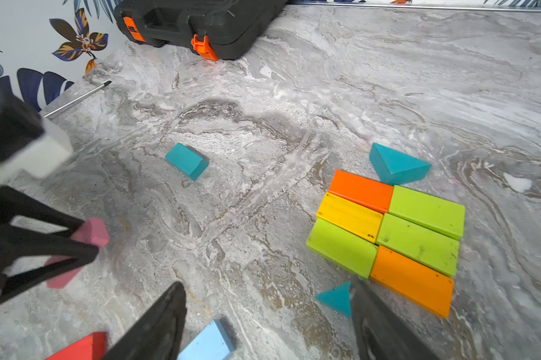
### open gripper how much for the teal triangle? Answer in a sentence.
The physical width of the teal triangle comes out to 0.034 meters.

